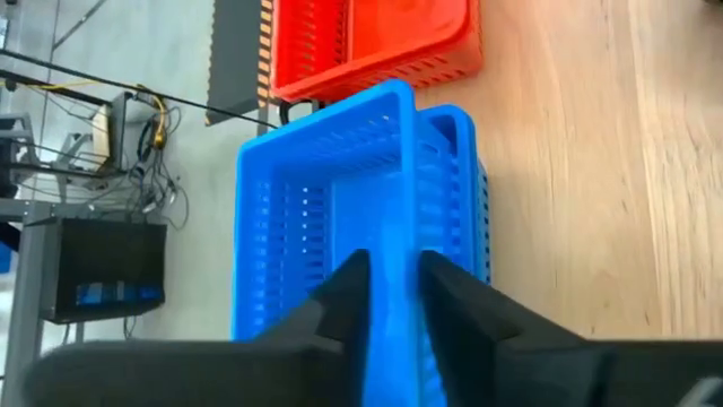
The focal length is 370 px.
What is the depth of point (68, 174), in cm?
225.8
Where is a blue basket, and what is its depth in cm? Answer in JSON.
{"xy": [363, 179], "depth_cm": 19.0}
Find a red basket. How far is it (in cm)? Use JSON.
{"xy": [350, 43], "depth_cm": 24.1}
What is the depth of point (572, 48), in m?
0.166
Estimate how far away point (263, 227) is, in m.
0.184
